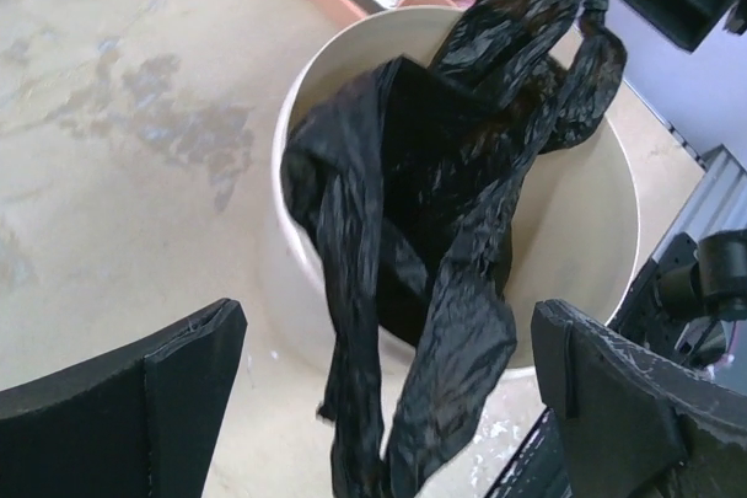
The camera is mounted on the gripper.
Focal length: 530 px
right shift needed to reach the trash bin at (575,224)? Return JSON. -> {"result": true}
